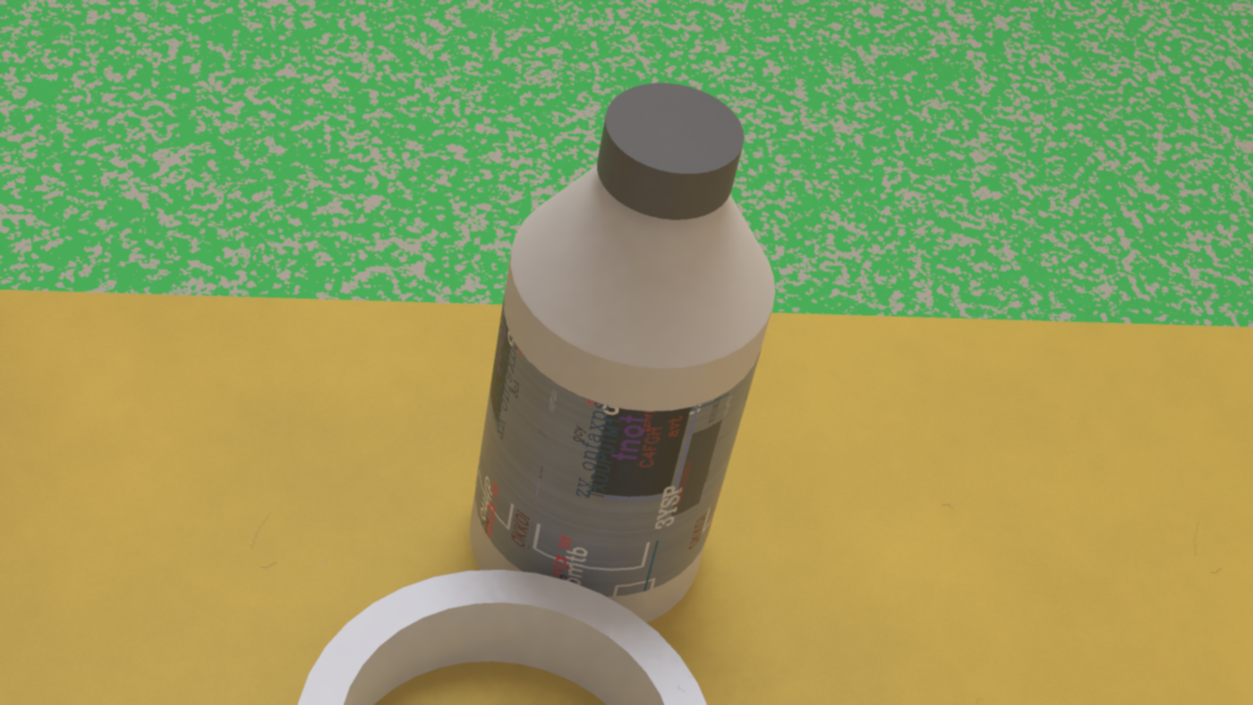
**Tell me if the bottle @ <625, 359> is beyond 20cm from the camera. Answer yes or no.**
Yes.

**Which sits closer to the camera, point <5, 517> or point <66, 181>, in this frame?**
Point <5, 517>.

**Give the depth of point <738, 196> relative to the camera. In cm, please.**
Approx. 191.6cm.

**Is point <732, 239> nearer to the camera than point <879, 600>, or the other way round?**
Point <732, 239>.

**For the log: distance between point <5, 517> and the bottle @ <625, 359> (cm)?**
Approx. 17.3cm.

**Measure point <66, 181> to point <1090, 440>, straight line. In cm, please.**
Approx. 138.0cm.

